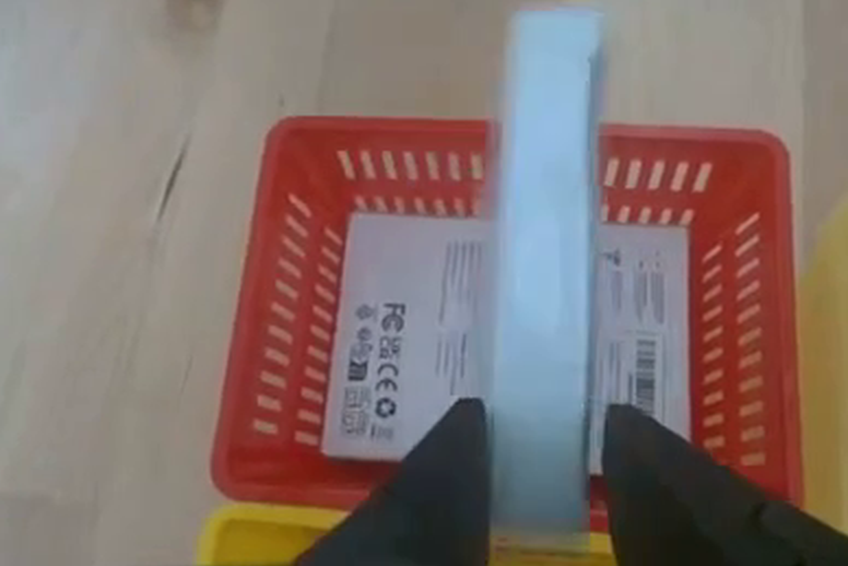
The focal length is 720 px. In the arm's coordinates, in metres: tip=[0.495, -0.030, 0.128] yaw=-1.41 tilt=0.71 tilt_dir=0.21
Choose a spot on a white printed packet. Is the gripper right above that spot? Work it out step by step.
White printed packet: at (549, 269)
Going straight down, the gripper lands at: (553, 454)
Error right in the image ≈ -0.001 m
Error up in the image ≈ 0.027 m
Image right, in the arm's axes = (cos(yaw), sin(yaw)) = (cos(-1.41), sin(-1.41)) = (0.160, -0.987)
Image up, in the arm's axes = (-sin(yaw), cos(yaw)) = (0.987, 0.160)
Move = error right × image right + error up × image up = -0.001 × (0.160, -0.987) + 0.027 × (0.987, 0.160) = (0.026, 0.005) m
Target = tip + move = (0.495, -0.030) + (0.026, 0.005) = (0.521, -0.025) m
Distance to move = √(0.026² + 0.005²) = 0.026 m
Lined up (within 0.02 m)? 0.026 ≥ 0.02, so no
